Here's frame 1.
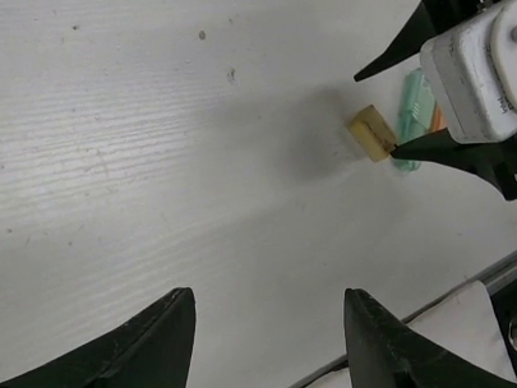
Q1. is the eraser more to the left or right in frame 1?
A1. Right.

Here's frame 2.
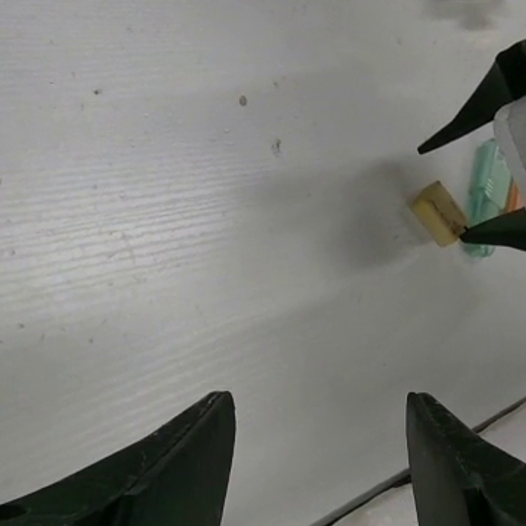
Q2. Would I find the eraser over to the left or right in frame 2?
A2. Right.

